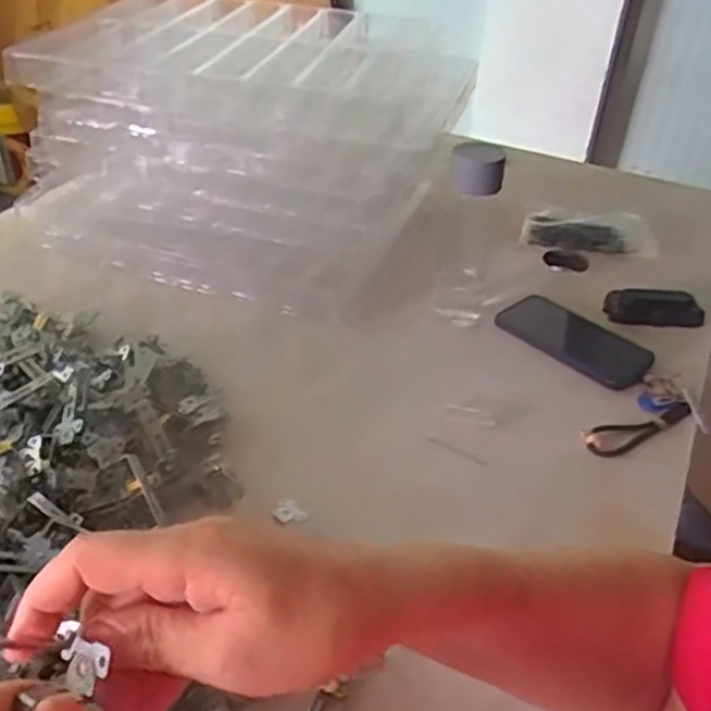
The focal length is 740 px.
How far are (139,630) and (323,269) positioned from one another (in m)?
0.584

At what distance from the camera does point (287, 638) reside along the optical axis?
27.9cm

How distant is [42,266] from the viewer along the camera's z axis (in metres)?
0.923

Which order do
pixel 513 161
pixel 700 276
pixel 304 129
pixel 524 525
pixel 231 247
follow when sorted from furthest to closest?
pixel 513 161 → pixel 700 276 → pixel 231 247 → pixel 304 129 → pixel 524 525

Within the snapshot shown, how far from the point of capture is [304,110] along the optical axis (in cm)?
74.0

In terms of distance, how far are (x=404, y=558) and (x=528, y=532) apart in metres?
0.385

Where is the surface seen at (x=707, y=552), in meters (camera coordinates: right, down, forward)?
(0.506, 0.284, 1.058)

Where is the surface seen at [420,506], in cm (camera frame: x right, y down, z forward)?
(6.0, 14.0, 68.5)

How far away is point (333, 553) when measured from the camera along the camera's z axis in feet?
0.998

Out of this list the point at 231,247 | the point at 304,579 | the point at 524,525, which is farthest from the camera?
the point at 231,247

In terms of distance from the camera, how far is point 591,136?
7.781ft

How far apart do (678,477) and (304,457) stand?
0.346 m

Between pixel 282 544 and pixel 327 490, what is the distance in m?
0.394

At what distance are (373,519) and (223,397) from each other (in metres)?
0.194

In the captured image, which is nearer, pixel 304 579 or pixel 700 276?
pixel 304 579

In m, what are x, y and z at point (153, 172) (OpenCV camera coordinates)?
(-0.230, -0.209, 0.842)

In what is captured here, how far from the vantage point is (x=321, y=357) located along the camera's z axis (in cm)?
78.4

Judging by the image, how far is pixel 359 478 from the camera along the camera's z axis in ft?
2.276

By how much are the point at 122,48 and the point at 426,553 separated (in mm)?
826

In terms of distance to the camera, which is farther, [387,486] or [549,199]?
[549,199]

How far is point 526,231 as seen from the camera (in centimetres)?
103.9

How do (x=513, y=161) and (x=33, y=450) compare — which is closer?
(x=33, y=450)

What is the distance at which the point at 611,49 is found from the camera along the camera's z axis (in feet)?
6.440
